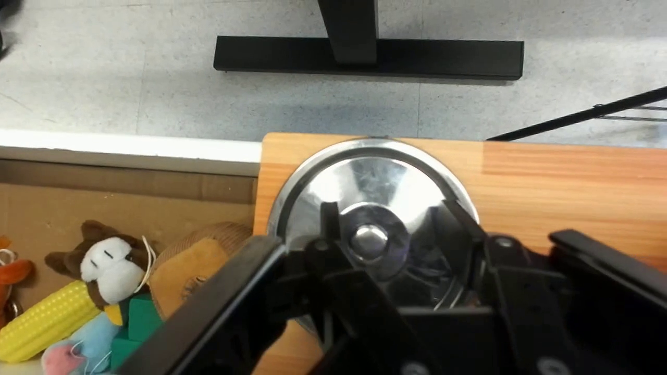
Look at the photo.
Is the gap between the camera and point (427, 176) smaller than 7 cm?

nope

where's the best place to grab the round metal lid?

by the knob in the middle

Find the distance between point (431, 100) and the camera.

74.6 cm

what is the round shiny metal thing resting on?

a light wooden board

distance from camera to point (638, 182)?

16.9 cm

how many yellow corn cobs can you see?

there's just one corn cob.

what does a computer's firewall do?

blocks unwanted network traffic

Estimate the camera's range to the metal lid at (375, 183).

17.5 cm

